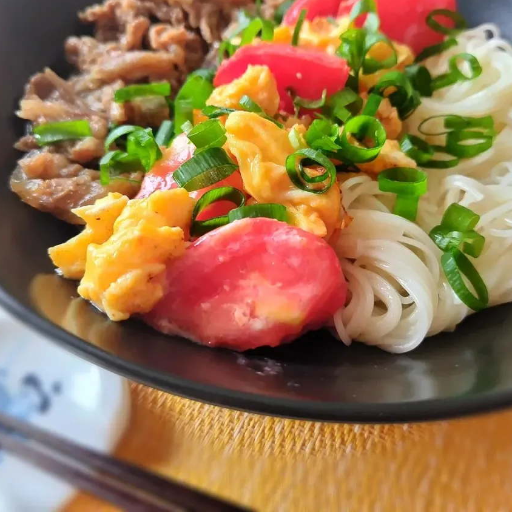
[INFO] width across the chopped scallion at (204, 169) (centimetres): 1.0
[INFO] the yellow egg piece at (127, 249) grasp width (centimetres): 3.2
[INFO] the chopped scallion at (204, 169) longest dimension (centimetres): 1.8
[INFO] the red tomato wedge at (250, 286) len (centimetres): 5.6
[INFO] required jaw opening for the green onion ring at (304, 176) (centimetres): 1.6
[INFO] the red tomato wedge at (250, 286) breadth (centimetres): 3.6
